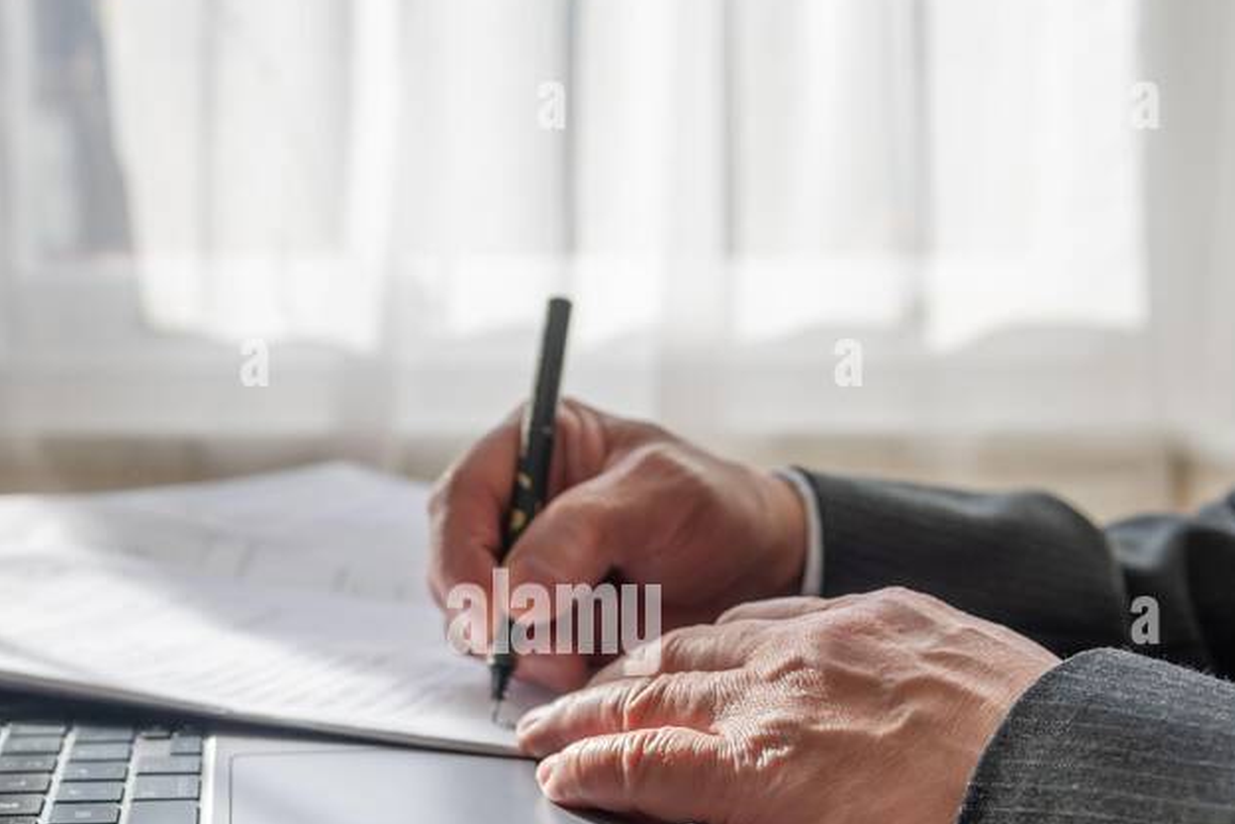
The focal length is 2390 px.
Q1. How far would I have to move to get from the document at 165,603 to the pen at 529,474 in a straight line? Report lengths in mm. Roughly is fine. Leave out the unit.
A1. 127

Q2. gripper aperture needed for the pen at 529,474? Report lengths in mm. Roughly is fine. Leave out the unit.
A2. 11

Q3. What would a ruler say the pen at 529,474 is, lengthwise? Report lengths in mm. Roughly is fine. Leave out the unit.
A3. 125

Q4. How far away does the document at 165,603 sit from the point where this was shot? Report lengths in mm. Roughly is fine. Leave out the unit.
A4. 749

